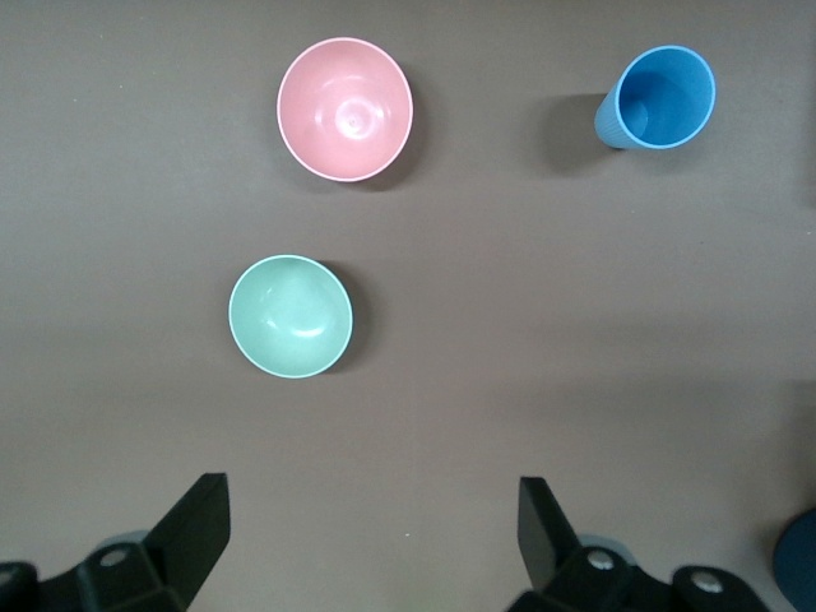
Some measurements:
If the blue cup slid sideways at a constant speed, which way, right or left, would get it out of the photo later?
left
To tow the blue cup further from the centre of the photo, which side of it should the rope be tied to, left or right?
right
